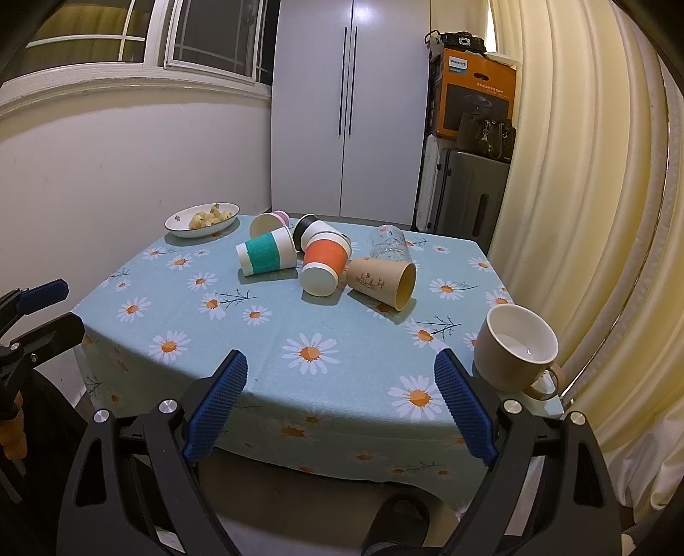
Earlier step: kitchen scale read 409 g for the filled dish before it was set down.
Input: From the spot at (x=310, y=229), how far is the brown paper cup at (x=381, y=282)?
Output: 7.1 inches.
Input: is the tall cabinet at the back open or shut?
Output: shut
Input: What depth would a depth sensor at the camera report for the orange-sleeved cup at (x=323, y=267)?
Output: 14.2 inches.
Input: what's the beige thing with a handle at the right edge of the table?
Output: a mug
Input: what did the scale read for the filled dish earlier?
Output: 409 g
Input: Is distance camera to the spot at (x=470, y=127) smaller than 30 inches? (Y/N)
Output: N.
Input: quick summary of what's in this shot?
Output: A gripper faces a table with a daisy-print cloth, holding a pile of disposable cups, a mug and a dish of food, with a cabinet and curtains behind.
